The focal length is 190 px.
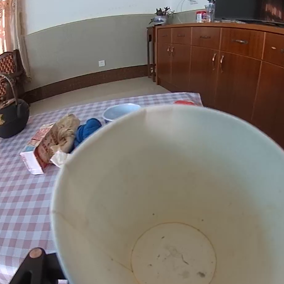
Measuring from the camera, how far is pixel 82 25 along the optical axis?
83.44 inches

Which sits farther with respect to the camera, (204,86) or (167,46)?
(167,46)

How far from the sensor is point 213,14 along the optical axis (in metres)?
1.408

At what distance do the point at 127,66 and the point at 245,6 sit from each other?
6.177 ft

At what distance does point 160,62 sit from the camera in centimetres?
212.6

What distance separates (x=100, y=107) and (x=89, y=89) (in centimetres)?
209.3

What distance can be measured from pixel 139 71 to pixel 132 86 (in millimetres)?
507

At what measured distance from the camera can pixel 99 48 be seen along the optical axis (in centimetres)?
236.1

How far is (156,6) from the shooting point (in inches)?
87.59

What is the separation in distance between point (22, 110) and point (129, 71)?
2398 mm

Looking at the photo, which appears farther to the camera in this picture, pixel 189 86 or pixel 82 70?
pixel 82 70

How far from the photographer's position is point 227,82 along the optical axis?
115.2 centimetres

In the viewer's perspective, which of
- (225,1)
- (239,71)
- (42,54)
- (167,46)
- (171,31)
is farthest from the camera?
(42,54)

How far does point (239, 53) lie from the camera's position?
0.963m

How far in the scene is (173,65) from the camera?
1.826 meters

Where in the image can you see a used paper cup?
[182,210]

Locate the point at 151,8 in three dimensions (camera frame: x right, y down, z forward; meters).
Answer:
(0.044, -1.932, 2.230)

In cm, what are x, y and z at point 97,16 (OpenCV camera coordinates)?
(-68.0, -169.3, 211.9)
